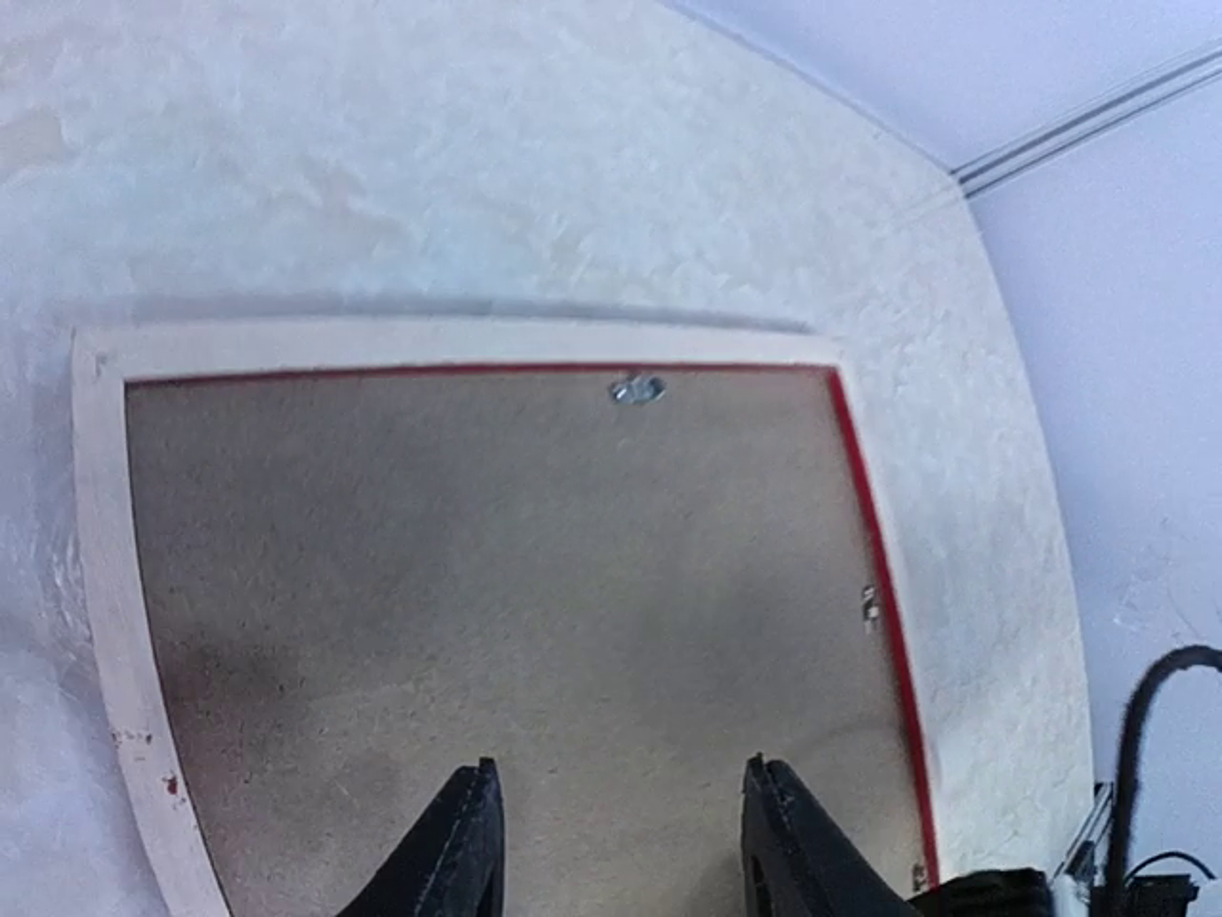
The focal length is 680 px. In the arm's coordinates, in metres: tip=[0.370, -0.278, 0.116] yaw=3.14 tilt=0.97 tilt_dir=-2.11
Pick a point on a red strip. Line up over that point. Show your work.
Red strip: at (892, 619)
Going straight down, the gripper lands at: (408, 743)
Error right in the image ≈ 0.240 m
Error up in the image ≈ 0.040 m
Image right, in the arm's axes = (cos(yaw), sin(yaw)) = (cos(3.14), sin(3.14)) = (-1.000, 0.002)
Image up, in the arm's axes = (-sin(yaw), cos(yaw)) = (-0.002, -1.000)
Move = error right × image right + error up × image up = 0.240 × (-1.000, 0.002) + 0.040 × (-0.002, -1.000) = (-0.240, -0.040) m
Goal = tip + move = (0.370, -0.278) + (-0.240, -0.040) = (0.130, -0.318) m
Distance to move = √((-0.240)² + (-0.040)²) = 0.243 m
Lined up to begin with (within 0.02 m)? 0.243 ≥ 0.02, so no
